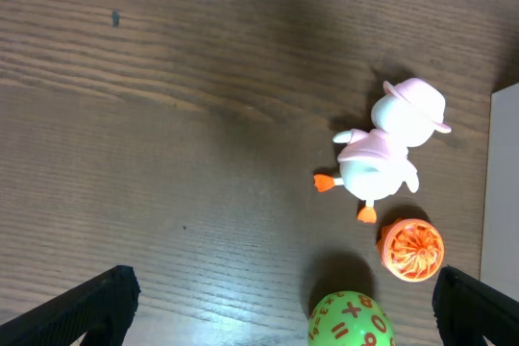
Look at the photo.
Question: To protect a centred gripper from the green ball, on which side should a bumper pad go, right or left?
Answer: right

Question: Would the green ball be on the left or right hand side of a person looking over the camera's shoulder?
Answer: right

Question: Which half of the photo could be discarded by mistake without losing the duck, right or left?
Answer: left

